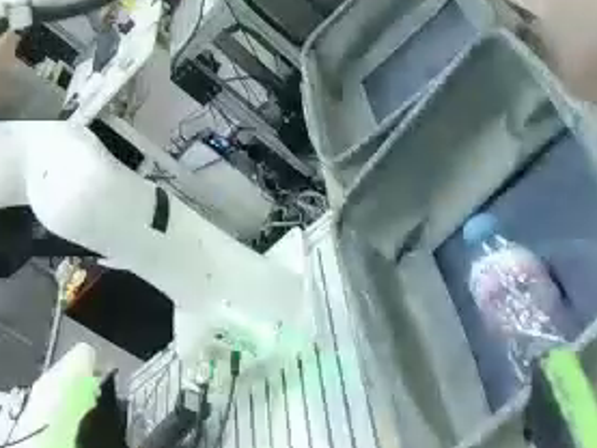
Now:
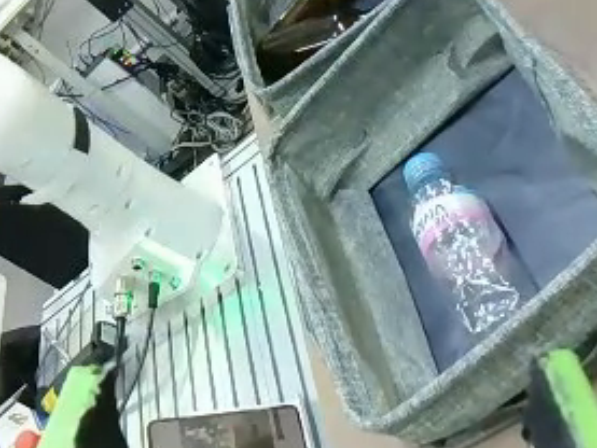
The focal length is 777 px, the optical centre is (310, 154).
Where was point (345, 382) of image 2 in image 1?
[401, 432]
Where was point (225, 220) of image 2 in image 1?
[305, 290]
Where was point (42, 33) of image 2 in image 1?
[136, 119]
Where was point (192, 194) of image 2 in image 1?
[273, 265]
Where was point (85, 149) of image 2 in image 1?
[165, 223]
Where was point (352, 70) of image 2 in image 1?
[413, 136]
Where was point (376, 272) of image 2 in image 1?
[438, 330]
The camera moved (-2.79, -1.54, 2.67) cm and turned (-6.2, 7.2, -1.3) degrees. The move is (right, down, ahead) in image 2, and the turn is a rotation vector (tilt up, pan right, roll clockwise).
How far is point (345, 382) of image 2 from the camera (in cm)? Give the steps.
Same point in image 1: (401, 432)
Lens distortion: too large to triangulate
Depth ≈ 45.3 cm
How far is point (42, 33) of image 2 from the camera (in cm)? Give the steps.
Same point in image 1: (136, 119)
Lens distortion: too large to triangulate
Depth ≈ 237.7 cm
